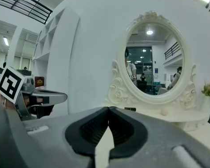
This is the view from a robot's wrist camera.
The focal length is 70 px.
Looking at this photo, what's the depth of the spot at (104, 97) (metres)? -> Looks like 0.562 metres.
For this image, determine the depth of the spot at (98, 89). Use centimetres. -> The depth is 58.2 centimetres.
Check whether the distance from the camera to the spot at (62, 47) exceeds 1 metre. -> no
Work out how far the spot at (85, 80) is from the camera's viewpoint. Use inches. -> Its depth is about 25.0 inches.
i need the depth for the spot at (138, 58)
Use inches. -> I'd say 18.1 inches.
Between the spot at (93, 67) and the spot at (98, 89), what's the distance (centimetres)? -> About 20.1 centimetres, straight-line.
